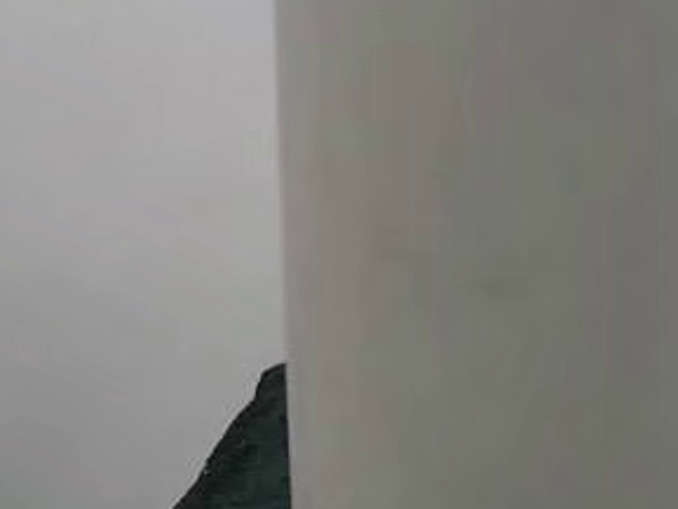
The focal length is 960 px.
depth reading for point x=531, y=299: 5.5 cm.
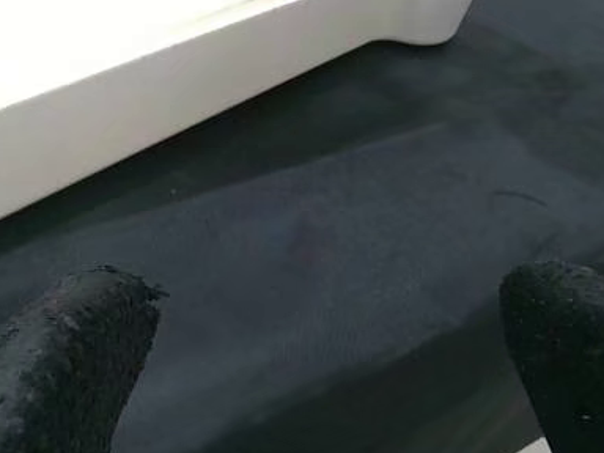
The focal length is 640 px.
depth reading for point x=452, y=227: 21.9 cm.
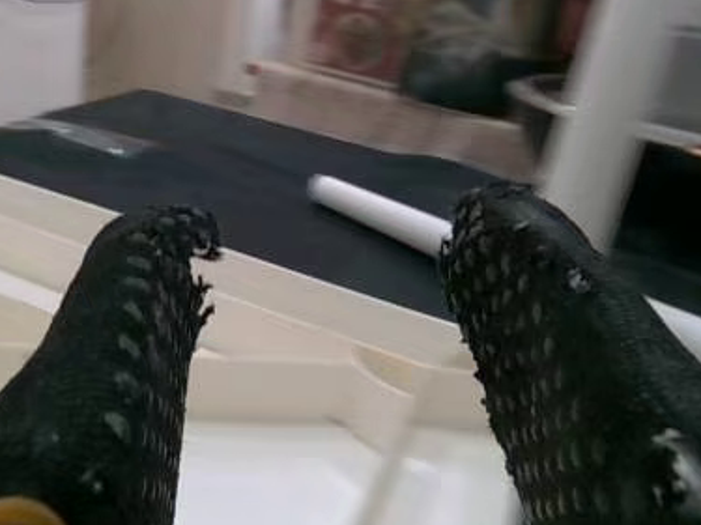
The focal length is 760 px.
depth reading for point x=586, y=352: 7.2 cm.
